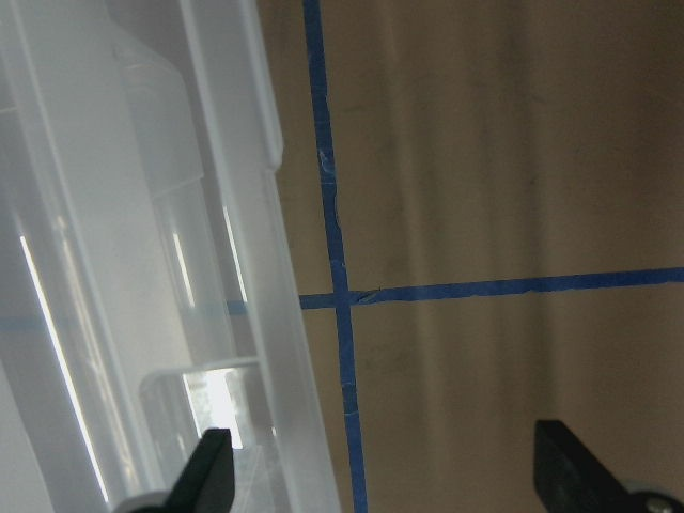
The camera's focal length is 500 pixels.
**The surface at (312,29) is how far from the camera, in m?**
0.290m

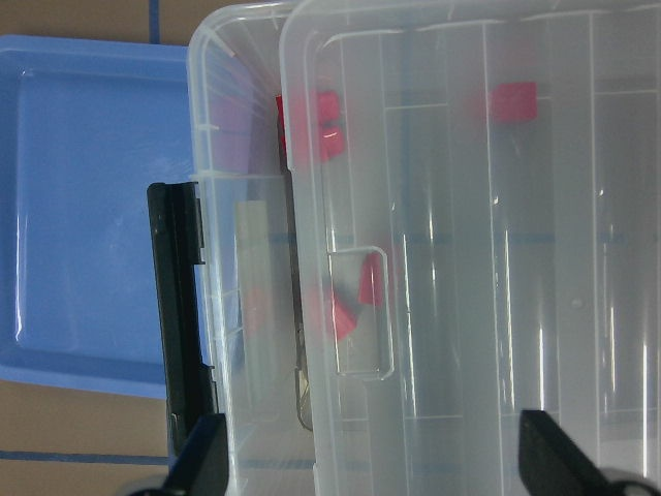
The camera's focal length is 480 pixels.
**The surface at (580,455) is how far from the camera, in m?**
0.117m

